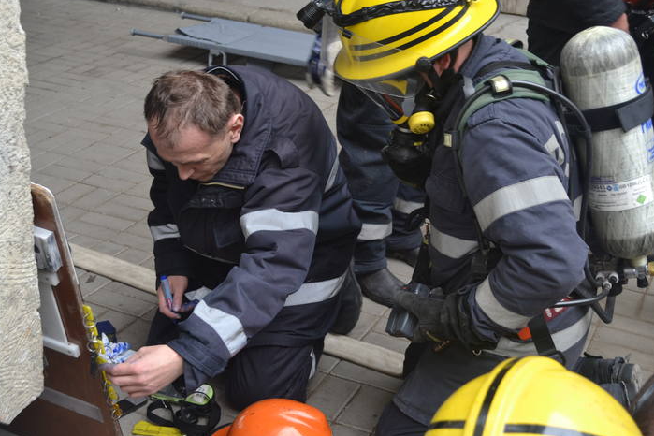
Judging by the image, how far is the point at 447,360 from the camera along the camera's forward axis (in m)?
3.06

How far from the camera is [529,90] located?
8.78 ft

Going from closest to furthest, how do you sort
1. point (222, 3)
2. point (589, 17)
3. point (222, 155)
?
point (222, 155)
point (589, 17)
point (222, 3)

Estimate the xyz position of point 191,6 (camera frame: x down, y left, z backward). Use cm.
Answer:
(-204, 130, -868)

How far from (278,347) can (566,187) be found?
1250 millimetres

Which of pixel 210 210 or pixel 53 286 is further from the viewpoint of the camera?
pixel 210 210

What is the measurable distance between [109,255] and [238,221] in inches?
55.2

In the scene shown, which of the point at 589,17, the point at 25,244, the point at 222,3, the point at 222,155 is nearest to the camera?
the point at 25,244

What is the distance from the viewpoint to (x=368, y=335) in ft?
13.0

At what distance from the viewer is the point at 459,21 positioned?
2738 millimetres

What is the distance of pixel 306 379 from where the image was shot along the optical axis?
3.43m

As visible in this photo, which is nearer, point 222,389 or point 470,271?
point 470,271

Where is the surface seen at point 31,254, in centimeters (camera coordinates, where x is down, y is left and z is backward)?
(10, 83, -255)

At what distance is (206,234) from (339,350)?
81cm

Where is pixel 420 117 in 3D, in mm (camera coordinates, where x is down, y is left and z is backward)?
(-312, -290, -2798)

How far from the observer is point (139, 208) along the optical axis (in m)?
4.96

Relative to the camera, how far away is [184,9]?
8.67m

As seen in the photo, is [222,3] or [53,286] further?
[222,3]

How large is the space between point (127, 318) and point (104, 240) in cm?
82

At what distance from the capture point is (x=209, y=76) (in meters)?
3.07

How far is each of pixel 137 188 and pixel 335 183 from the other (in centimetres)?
205

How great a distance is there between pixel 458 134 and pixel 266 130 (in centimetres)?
75

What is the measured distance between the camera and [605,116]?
2788 millimetres
